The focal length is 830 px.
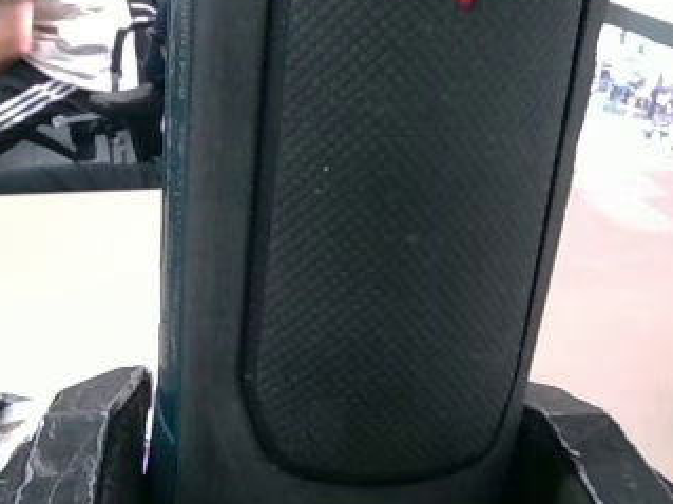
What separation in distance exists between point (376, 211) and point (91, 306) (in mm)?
466

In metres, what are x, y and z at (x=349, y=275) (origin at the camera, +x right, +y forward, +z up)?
(0.001, 0.063, -0.002)

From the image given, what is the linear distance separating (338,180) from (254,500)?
28mm

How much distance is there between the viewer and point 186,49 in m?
0.063

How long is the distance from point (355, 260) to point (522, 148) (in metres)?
0.015

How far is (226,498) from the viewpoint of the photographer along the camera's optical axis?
0.070 metres

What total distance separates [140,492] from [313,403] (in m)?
0.025

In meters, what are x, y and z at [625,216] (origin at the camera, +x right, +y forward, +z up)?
(0.230, 0.688, 0.028)

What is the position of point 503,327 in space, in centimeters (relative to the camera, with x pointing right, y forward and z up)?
(1.4, 6.9, -0.6)

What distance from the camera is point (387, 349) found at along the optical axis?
0.216ft

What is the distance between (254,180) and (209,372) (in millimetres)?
16

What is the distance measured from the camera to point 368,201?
6.2 cm

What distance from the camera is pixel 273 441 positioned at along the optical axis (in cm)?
6.8

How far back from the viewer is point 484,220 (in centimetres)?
6.5

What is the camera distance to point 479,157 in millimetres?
63

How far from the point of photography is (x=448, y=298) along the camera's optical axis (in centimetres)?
6.6

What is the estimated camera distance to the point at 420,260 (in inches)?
2.52
